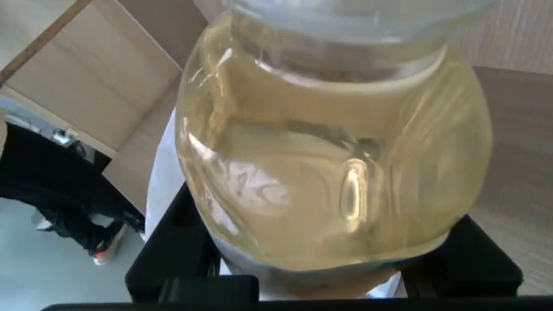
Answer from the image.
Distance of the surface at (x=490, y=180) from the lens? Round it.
0.31 m
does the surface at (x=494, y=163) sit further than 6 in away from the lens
yes
